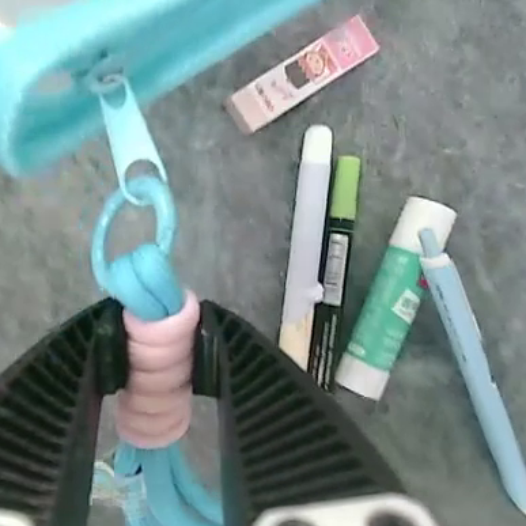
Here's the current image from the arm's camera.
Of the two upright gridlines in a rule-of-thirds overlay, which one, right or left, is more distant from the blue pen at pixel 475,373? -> left
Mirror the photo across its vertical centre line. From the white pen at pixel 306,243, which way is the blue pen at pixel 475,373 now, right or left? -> left
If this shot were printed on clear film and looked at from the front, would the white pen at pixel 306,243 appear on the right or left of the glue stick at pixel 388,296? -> left
